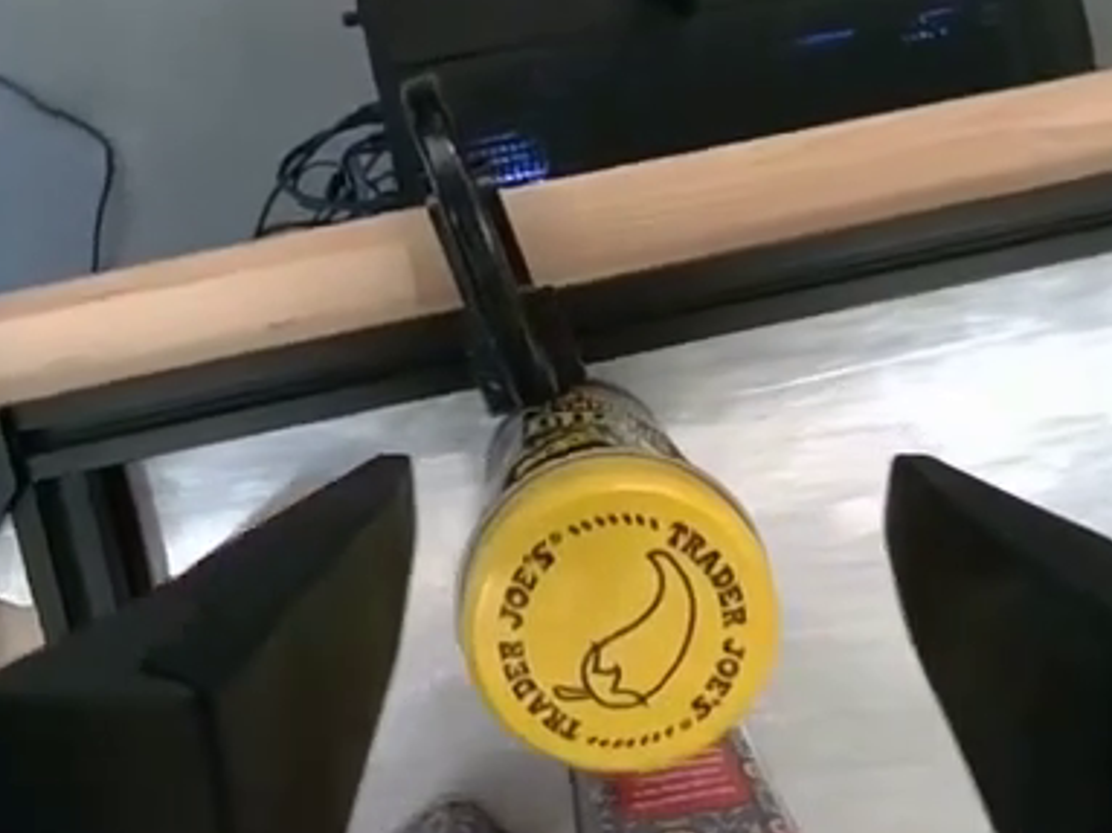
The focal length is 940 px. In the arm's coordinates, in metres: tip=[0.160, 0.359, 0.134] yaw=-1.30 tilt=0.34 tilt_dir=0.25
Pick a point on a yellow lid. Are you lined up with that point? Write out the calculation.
Yellow lid: pixel (616, 593)
Where the gripper would land: (645, 471)
Offset right in the picture: about -0.004 m
Offset up in the picture: about -0.018 m
Picture right, in the arm's axes = (cos(yaw), sin(yaw)) = (cos(-1.30), sin(-1.30)) = (0.267, -0.964)
Picture up, in the arm's axes = (-sin(yaw), cos(yaw)) = (0.964, 0.267)
Move = offset right * picture right + offset up * picture up = -0.004 * (0.267, -0.964) + (-0.018) * (0.964, 0.267) = (-0.018, -0.001) m
New position = tip + move = (0.160, 0.359) + (-0.018, -0.001) = (0.142, 0.358) m
Length of the move = sqrt((-0.018)^2 + (-0.001)^2) = 0.018 m
Lined up (within 0.02 m)? 0.018 < 0.02, so yes
